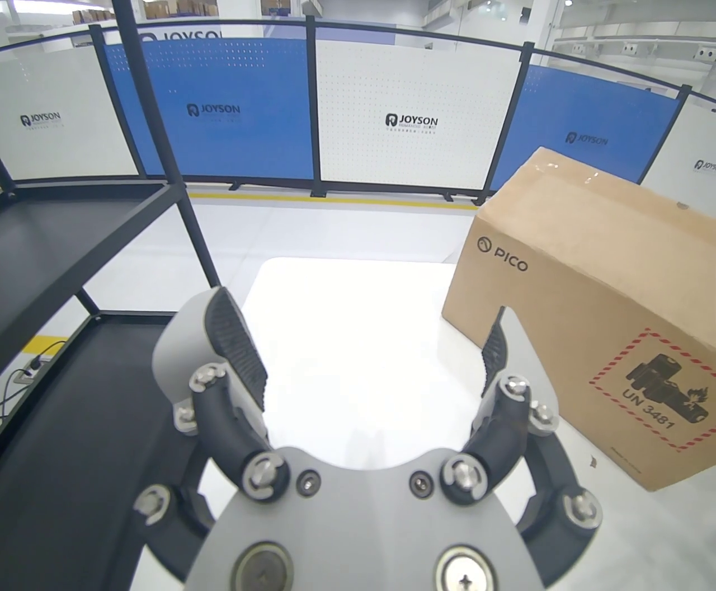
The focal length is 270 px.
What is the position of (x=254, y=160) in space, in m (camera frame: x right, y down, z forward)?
(-0.897, -1.084, 2.110)

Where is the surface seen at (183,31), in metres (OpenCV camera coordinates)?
(-1.183, -1.702, 1.564)

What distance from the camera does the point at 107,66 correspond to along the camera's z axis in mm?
1570

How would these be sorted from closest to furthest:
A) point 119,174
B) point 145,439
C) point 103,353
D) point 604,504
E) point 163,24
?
point 604,504, point 145,439, point 103,353, point 163,24, point 119,174

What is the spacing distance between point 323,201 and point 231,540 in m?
2.31

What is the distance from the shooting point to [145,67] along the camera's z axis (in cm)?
36.1

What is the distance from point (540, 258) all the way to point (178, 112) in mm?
2560

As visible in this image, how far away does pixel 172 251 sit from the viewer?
151.1 cm

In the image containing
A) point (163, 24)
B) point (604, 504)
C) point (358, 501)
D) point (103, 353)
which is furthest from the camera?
point (163, 24)

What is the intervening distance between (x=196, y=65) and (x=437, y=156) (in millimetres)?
1834

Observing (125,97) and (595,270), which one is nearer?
(595,270)

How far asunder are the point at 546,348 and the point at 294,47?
7.495ft

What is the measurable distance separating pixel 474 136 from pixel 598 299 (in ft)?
7.45

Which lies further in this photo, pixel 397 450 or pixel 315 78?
pixel 315 78

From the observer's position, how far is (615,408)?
0.800 ft

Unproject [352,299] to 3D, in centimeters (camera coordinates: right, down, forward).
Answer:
(-2.1, 0.8, 42.7)

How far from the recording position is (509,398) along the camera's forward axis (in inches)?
3.01

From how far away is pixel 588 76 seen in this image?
172.5 cm

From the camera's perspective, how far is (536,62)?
174.1 centimetres

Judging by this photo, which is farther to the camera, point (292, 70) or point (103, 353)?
point (292, 70)

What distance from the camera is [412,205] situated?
2.25 metres

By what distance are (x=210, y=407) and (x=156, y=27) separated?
2.63 m

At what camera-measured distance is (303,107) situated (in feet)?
6.22
